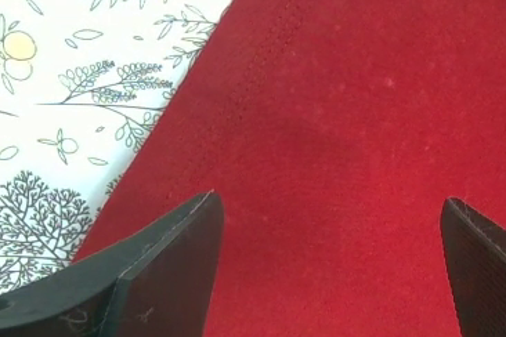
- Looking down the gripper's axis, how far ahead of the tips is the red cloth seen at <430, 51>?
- 76 mm.
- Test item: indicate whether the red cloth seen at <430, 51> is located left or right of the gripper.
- Right.
